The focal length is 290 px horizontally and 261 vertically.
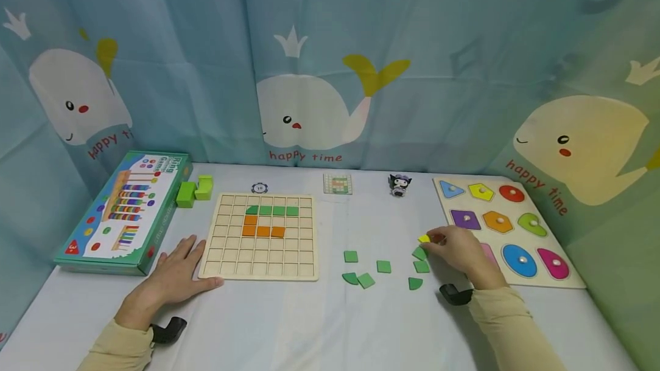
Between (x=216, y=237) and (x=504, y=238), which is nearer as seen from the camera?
(x=216, y=237)

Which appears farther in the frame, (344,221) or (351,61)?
(344,221)

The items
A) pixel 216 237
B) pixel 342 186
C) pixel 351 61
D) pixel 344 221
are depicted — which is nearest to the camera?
pixel 351 61

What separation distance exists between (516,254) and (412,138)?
1.122ft

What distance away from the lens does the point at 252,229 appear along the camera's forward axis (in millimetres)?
590

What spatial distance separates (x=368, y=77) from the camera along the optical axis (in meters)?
0.55

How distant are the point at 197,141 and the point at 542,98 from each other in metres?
0.74

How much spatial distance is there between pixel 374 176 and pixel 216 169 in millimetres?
398

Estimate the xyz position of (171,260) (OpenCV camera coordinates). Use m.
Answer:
(-0.279, 0.146, 0.479)

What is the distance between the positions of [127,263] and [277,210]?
30.1cm

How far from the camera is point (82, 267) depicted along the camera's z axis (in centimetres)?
43.8

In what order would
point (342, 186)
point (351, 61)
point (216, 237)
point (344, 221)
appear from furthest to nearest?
1. point (342, 186)
2. point (344, 221)
3. point (216, 237)
4. point (351, 61)

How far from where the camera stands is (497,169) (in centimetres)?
81.1

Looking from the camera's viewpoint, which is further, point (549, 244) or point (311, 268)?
point (549, 244)

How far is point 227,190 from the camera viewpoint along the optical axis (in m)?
0.65

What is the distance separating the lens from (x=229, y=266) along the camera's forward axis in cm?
52.8

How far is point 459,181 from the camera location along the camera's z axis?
30.61 inches

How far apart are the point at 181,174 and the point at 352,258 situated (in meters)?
0.43

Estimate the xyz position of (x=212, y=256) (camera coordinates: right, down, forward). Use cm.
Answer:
(-22.8, 15.3, 53.7)

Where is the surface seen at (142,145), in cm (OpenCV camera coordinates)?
(-45.5, -11.0, 66.1)

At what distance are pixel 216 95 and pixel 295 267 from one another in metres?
0.40

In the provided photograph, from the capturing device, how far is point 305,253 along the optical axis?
0.57m

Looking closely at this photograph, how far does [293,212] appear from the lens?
0.63 meters
